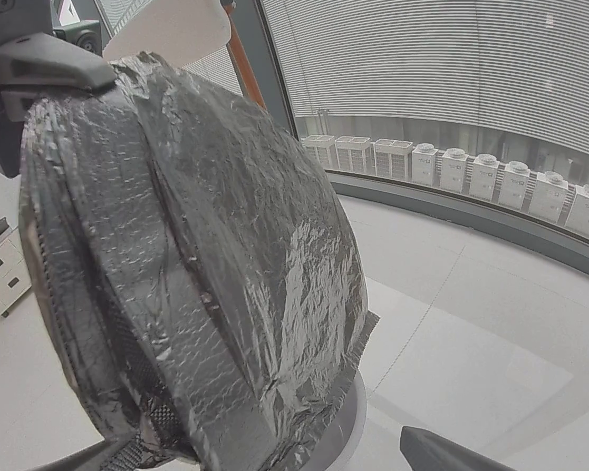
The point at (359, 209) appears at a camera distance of 98.1cm.
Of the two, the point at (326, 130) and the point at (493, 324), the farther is the point at (326, 130).
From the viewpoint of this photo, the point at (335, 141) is 106.4cm away.
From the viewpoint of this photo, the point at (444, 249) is 72.6cm away.
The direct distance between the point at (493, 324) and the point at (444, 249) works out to 26.5cm.
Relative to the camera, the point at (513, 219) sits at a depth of 69.1cm.
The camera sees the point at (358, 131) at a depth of 97.3cm.
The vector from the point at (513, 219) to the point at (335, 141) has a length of 67.1cm.
